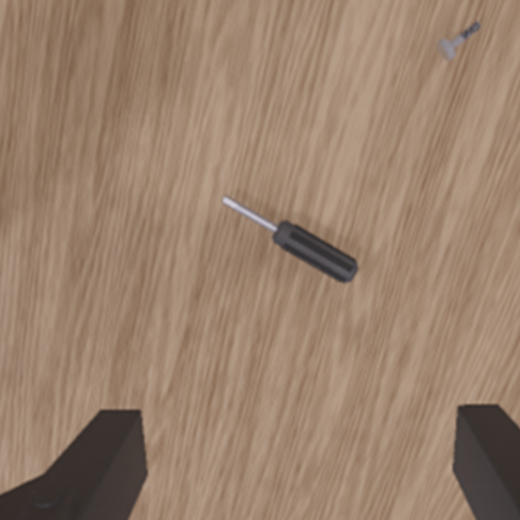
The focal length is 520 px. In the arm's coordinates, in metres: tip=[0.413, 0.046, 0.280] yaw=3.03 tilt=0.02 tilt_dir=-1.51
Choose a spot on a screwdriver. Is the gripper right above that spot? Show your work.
Screwdriver: pixel (304, 245)
Where the gripper would land: (299, 245)
Error right in the image ≈ 0.004 m
Error up in the image ≈ -0.001 m
Image right, in the arm's axes = (cos(yaw), sin(yaw)) = (cos(3.03), sin(3.03)) = (-0.994, 0.111)
Image up, in the arm's axes = (-sin(yaw), cos(yaw)) = (-0.111, -0.994)
Move = error right * image right + error up * image up = 0.004 * (-0.994, 0.111) + (-0.001) * (-0.111, -0.994) = (-0.004, 0.001) m
Goal = tip + move = (0.413, 0.046) + (-0.004, 0.001) = (0.409, 0.047) m
Length of the move = sqrt((-0.004)^2 + 0.001^2) = 0.004 m
Lined up (within 0.02 m)? 0.004 < 0.02, so yes
